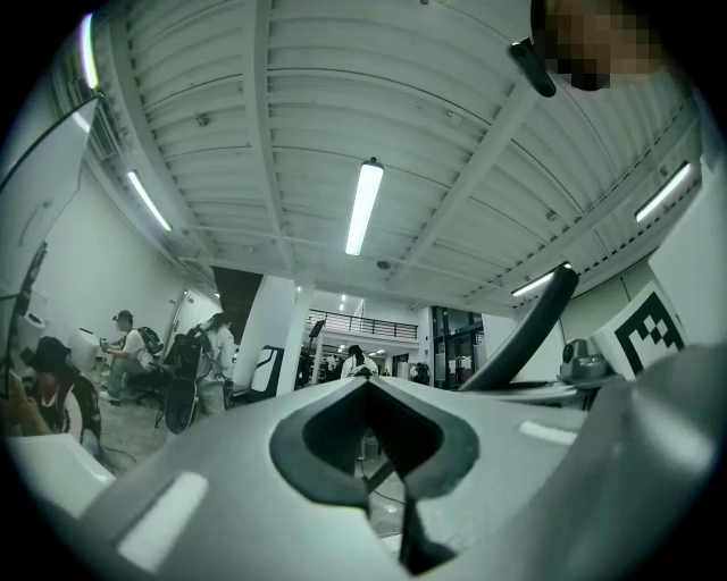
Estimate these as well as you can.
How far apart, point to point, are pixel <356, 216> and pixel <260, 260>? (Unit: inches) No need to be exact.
approx. 87 in
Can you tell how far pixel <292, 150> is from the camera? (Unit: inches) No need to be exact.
approx. 49 in
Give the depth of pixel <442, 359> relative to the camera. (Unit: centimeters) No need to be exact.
approx. 642 cm
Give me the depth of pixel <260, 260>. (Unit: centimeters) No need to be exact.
approx. 283 cm
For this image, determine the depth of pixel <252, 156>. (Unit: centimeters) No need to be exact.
approx. 127 cm
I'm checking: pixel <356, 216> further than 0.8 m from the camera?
yes
